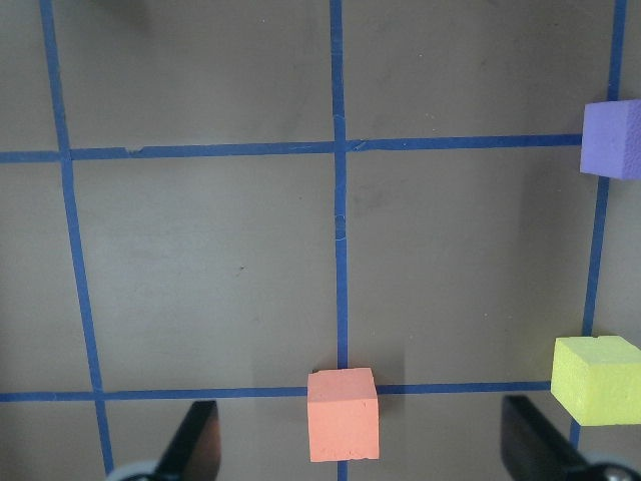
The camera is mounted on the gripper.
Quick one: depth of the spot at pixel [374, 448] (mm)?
Depth: 407 mm.

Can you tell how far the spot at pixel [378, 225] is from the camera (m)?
About 0.425 m.

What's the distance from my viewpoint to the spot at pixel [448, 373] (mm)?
It's roughly 457 mm from the lens.

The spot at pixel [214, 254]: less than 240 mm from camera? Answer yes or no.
No

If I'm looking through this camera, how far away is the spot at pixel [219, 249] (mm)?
It's 431 mm away.

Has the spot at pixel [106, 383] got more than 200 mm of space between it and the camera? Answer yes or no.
Yes

